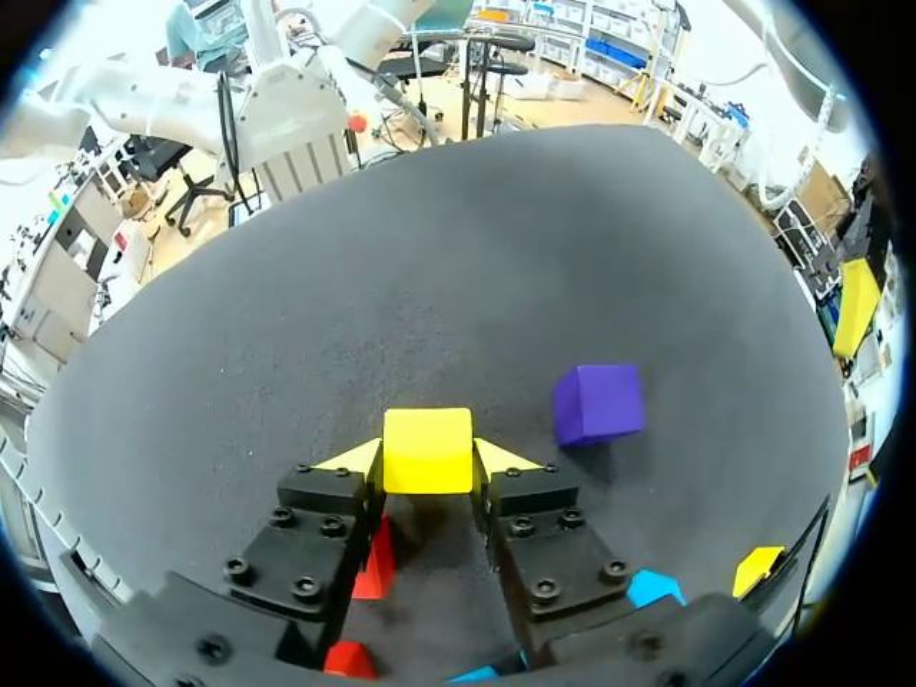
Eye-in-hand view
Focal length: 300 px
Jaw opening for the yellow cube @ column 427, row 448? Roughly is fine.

30 millimeters

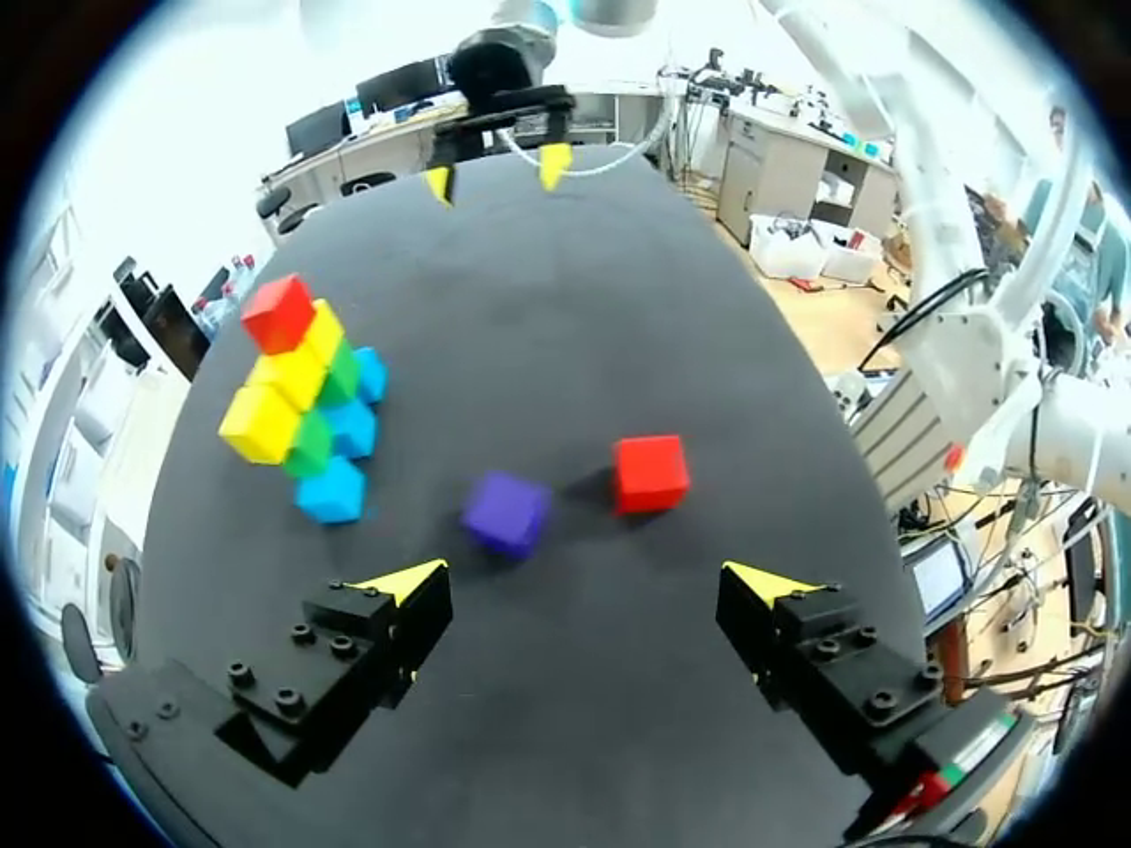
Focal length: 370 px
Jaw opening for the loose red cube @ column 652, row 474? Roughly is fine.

36 millimeters

